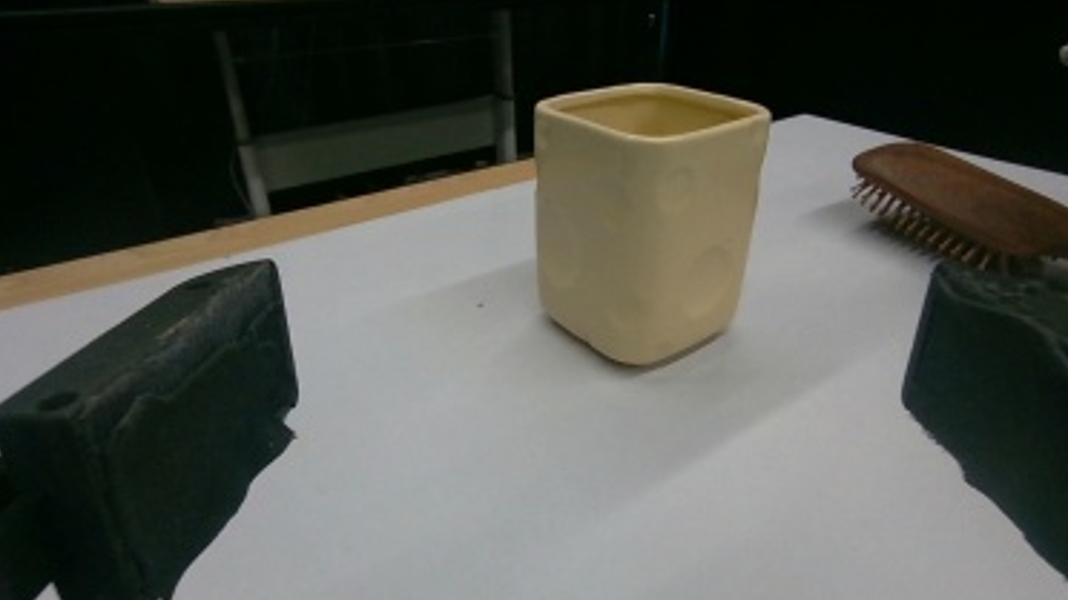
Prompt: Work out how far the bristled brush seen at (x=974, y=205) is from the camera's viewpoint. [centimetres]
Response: It's 38.2 cm away.

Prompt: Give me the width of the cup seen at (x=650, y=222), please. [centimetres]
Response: Something like 9.9 cm.

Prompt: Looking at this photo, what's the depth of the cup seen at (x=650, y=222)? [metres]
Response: I'd estimate 0.245 m.

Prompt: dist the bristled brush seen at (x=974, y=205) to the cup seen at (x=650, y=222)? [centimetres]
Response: It comes to 26.1 cm.

